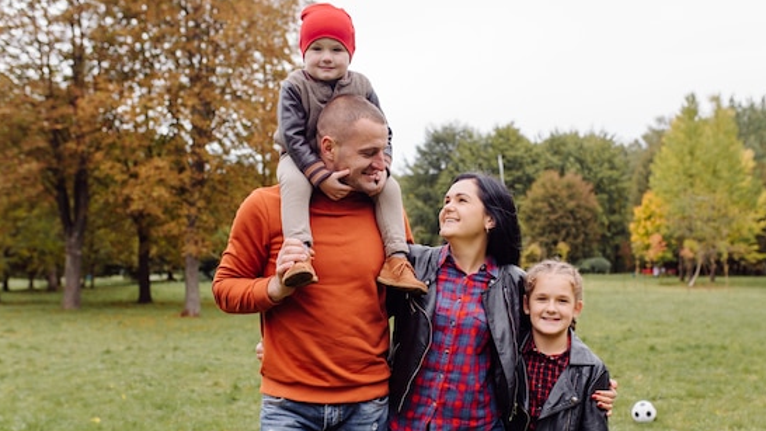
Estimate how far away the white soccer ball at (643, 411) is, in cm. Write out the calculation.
Opposite edges: (630, 412), (657, 412)
Real span ≈ 29.1 cm
Span in pixels = 657 - 630 = 27 px
Focal length ≈ 680 px
Depth = focal length × real span / span in pixels = 680 × 29.1 / 27 = 732.9 cm
